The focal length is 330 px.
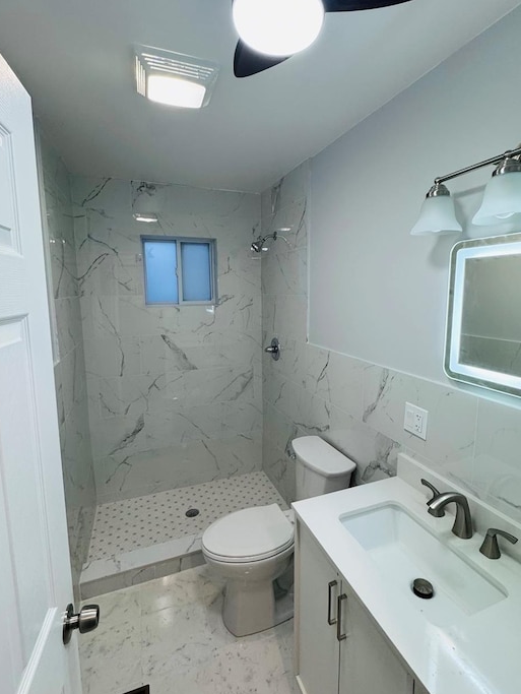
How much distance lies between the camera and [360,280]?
159 centimetres

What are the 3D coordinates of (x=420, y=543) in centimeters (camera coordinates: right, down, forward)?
(55, 66, 113)

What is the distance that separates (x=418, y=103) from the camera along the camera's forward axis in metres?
1.19

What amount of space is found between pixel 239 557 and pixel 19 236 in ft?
4.98

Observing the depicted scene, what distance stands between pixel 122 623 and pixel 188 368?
1.56m

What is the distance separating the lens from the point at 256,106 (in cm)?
139

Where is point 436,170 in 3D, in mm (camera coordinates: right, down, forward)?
(642, -646, 1154)

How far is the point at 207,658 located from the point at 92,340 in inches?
77.1

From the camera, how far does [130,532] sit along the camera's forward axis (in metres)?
2.33

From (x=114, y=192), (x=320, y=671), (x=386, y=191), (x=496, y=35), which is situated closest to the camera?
(x=496, y=35)

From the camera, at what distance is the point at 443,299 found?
3.82 feet

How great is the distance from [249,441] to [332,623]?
197 cm

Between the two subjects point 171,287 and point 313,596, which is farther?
point 171,287

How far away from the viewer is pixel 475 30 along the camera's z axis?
95 cm

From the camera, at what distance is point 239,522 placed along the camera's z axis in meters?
1.77

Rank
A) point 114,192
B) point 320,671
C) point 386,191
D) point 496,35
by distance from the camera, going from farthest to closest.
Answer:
1. point 114,192
2. point 386,191
3. point 320,671
4. point 496,35

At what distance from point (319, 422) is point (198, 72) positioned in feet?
5.79

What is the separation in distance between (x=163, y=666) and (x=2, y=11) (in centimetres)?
249

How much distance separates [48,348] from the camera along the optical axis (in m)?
0.79

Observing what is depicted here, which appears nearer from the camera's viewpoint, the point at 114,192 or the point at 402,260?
the point at 402,260

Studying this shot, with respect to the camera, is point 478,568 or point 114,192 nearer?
point 478,568

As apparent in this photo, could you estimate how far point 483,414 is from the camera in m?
1.03

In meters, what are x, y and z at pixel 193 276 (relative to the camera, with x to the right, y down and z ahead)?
(-0.54, -0.58, 2.72)
